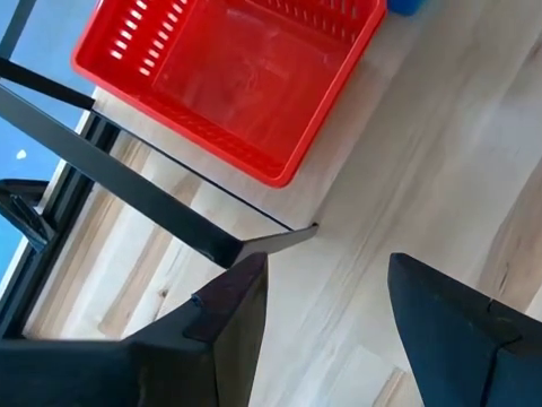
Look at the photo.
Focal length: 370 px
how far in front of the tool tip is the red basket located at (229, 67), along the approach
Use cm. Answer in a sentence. The forward offset of the red basket located at (229, 67) from the gripper's fingertips along the gripper's pointing direction is 18.6 cm.
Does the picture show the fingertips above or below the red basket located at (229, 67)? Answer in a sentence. In the picture, the fingertips are below the red basket located at (229, 67).
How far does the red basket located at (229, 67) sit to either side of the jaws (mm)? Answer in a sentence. The side-to-side move that centers the gripper on the red basket located at (229, 67) is 63 mm left.
